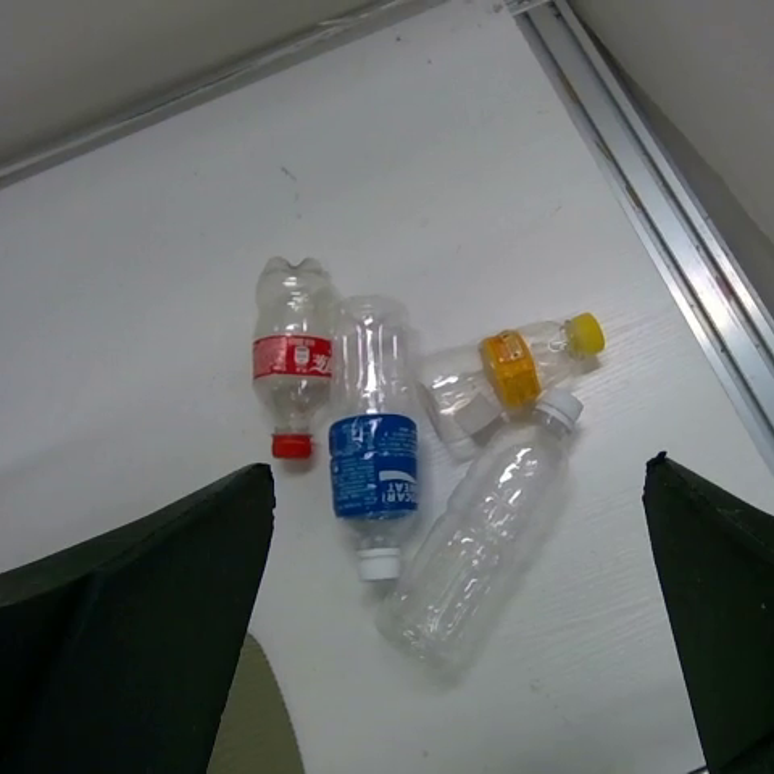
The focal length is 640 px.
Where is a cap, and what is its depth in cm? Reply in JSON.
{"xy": [378, 563], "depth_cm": 43.4}
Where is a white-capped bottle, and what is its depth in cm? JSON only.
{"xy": [374, 428], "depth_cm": 44.5}
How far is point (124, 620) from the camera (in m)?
0.087
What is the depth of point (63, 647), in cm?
7.5
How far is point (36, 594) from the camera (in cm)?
7.6
